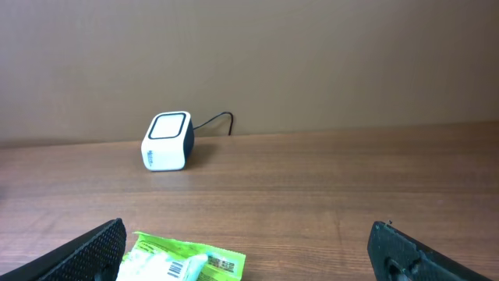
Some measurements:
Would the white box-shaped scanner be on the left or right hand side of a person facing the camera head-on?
right
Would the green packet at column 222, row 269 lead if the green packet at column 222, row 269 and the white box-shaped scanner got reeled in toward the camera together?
yes
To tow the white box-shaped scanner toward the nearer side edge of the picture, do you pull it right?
no
